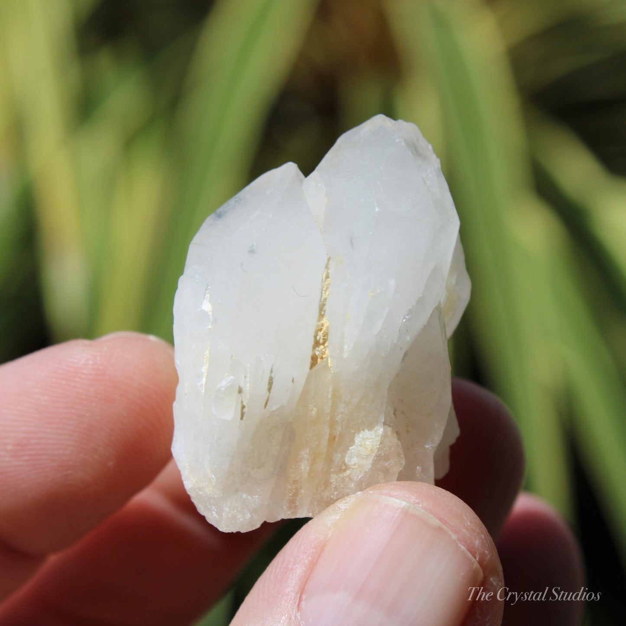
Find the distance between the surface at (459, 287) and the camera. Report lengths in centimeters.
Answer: 9.6 cm
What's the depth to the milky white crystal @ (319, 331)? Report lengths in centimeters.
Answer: 8.8 cm
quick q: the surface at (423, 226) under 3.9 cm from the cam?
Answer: no
